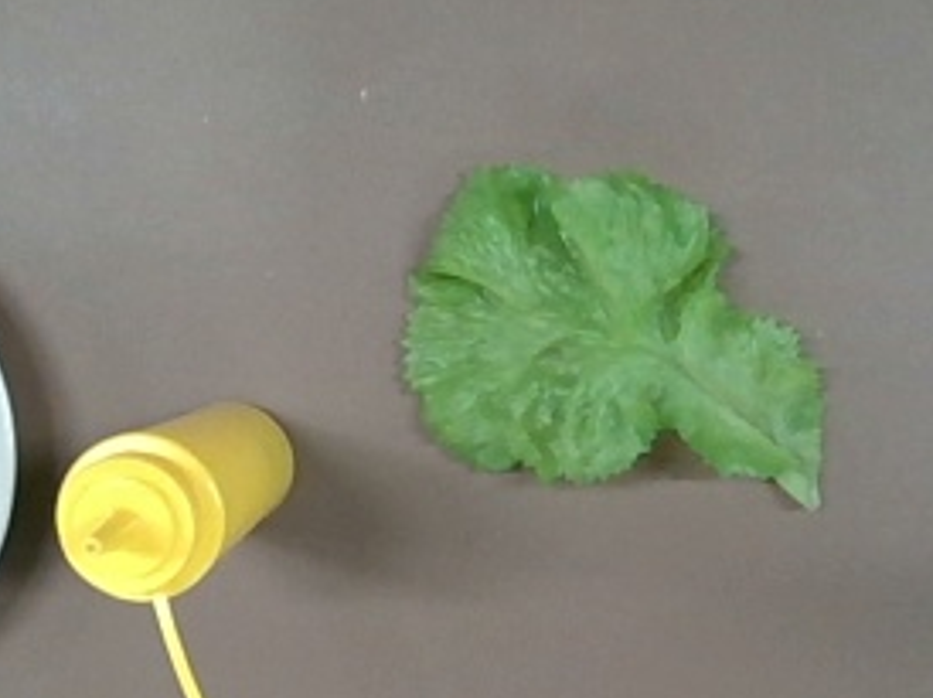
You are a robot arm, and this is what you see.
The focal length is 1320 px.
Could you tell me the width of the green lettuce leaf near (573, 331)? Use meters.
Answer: The width of the green lettuce leaf near (573, 331) is 0.142 meters.
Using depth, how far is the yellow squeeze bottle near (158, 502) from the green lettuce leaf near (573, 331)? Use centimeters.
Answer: The distance separating the yellow squeeze bottle near (158, 502) and the green lettuce leaf near (573, 331) is roughly 18.6 centimeters.
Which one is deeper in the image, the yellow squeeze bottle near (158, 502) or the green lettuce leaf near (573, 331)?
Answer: When the green lettuce leaf near (573, 331) and the yellow squeeze bottle near (158, 502) are compared by camera distance, the farther is the green lettuce leaf.
